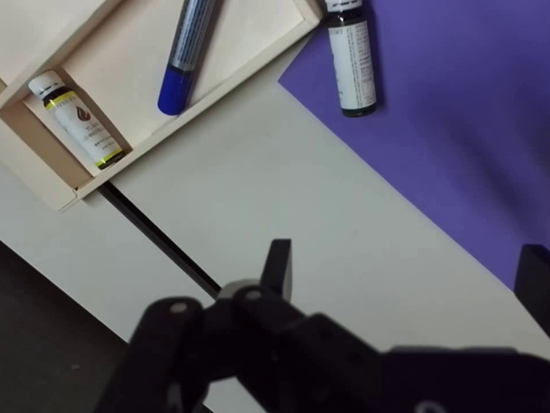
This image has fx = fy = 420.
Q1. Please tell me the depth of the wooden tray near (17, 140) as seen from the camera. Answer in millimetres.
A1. 338 millimetres

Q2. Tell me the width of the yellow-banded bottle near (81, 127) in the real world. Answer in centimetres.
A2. 2.4 centimetres

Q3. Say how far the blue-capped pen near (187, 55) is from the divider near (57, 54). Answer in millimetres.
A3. 104 millimetres

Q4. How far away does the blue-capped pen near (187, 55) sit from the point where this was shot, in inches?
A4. 11.4 inches

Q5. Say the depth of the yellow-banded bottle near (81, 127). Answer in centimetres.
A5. 32.9 centimetres

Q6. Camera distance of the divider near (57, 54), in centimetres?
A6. 31.0 centimetres

